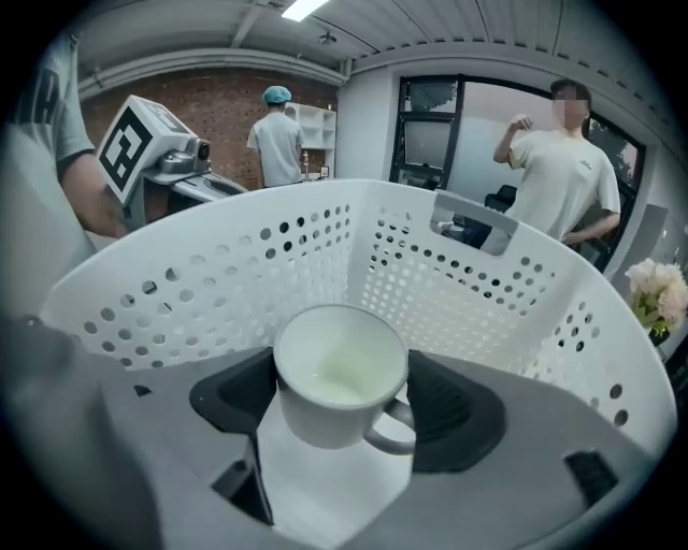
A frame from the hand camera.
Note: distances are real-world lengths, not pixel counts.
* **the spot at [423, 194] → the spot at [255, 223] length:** 151 millimeters
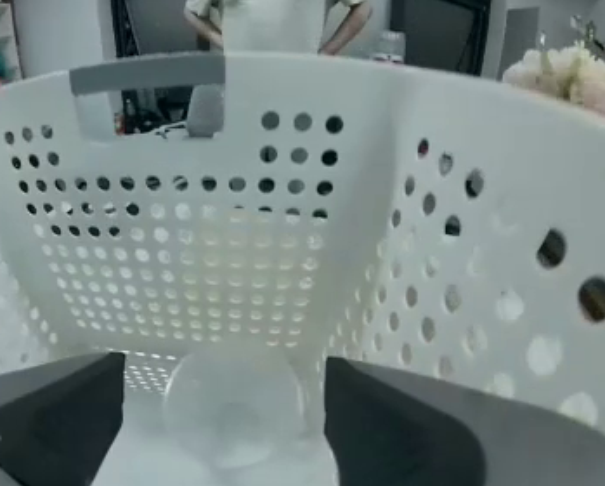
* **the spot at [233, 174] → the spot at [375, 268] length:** 90 millimeters
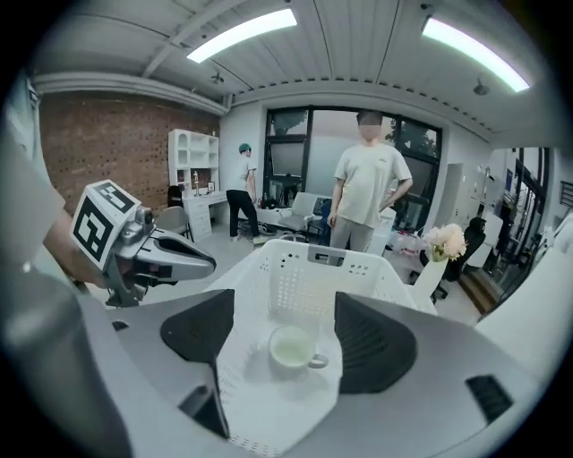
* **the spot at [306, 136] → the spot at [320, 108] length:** 655 millimeters
